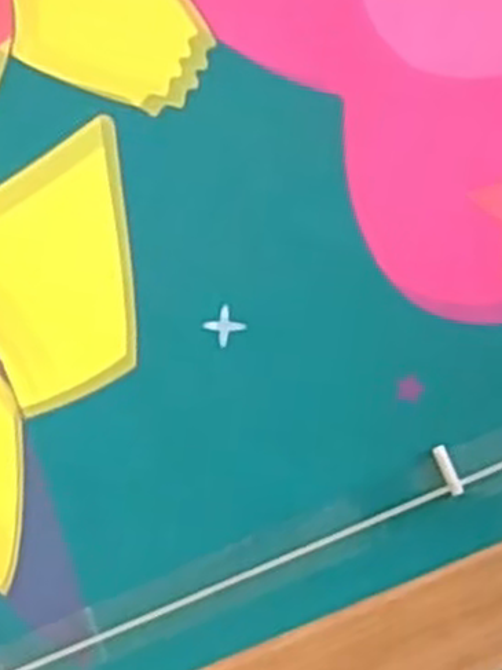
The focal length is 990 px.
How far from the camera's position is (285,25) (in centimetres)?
35.4

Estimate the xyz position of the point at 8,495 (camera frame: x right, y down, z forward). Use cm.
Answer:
(-8.1, 5.4, 33.7)

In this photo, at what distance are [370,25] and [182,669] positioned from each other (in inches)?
8.89

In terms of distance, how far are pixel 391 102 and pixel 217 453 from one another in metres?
0.132

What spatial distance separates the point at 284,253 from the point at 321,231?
0.048 ft

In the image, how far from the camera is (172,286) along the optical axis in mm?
343

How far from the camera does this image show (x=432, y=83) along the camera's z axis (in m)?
0.343

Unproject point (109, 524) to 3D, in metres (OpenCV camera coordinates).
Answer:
(-0.047, 0.064, 0.332)

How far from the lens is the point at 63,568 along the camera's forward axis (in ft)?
1.083

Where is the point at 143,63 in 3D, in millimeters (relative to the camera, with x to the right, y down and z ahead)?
(-36, -93, 359)

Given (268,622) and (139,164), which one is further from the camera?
(139,164)

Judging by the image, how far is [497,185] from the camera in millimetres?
335

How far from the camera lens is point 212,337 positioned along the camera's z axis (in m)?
0.338

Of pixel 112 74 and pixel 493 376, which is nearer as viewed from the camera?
pixel 493 376

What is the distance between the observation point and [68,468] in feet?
1.107

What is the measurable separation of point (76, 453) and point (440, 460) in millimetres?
122

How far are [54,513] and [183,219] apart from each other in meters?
0.109

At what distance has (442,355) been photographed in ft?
1.071

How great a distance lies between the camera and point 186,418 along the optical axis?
0.336 m

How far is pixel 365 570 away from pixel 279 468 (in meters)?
0.044
